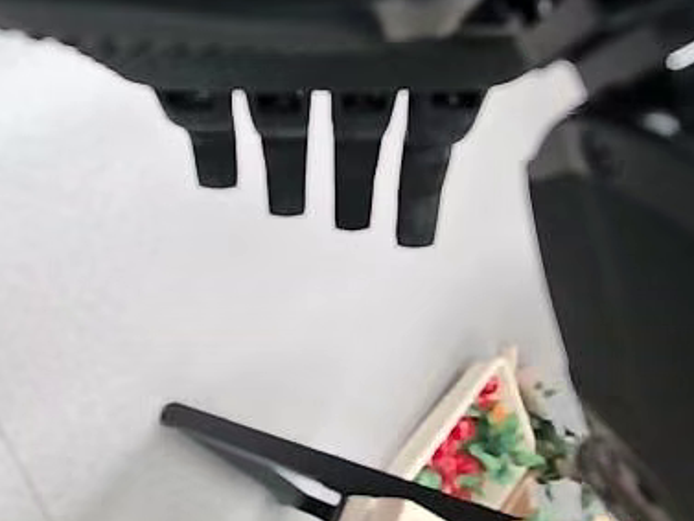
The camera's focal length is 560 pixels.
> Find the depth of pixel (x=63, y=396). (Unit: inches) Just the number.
23
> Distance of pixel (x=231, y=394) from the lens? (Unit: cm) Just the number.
77
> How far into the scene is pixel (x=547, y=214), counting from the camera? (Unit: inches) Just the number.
3
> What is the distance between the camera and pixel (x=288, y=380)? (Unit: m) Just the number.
0.86
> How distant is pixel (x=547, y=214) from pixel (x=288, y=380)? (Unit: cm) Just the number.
81
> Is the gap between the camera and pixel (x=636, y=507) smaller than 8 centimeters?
no
